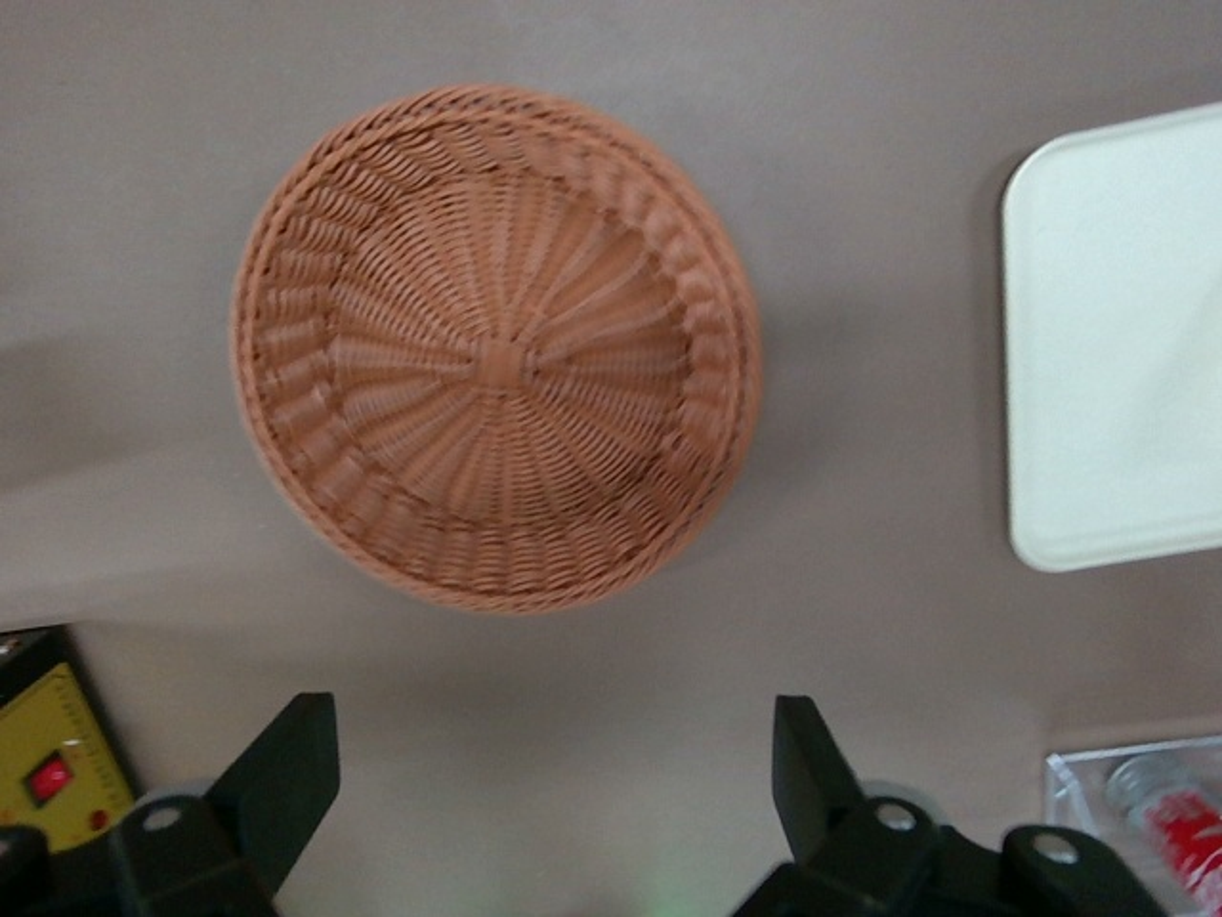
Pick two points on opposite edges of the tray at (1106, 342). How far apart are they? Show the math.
Real span: about 26.7 cm
Edge pixels: (1112, 127), (1112, 562)
Apparent span = 562 - 127 = 435 px
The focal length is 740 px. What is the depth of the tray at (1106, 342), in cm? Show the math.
Depth = focal length * real span / apparent span = 740 * 26.7 / 435 = 45.4 cm
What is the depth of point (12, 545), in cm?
51.5
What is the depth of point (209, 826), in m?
0.105
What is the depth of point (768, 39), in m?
0.395
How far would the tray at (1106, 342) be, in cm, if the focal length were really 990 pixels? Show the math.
Depth = focal length * real span / apparent span = 990 * 26.7 / 435 = 60.8 cm
